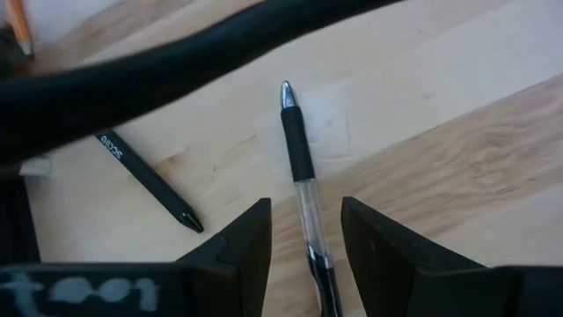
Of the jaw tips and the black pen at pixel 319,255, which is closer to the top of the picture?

the jaw tips

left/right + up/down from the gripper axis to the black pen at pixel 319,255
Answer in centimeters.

right by 0.8, then down by 3.9

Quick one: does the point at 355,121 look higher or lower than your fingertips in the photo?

higher

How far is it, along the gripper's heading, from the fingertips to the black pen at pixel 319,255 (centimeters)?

2.4

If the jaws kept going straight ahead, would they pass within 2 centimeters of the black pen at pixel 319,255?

no

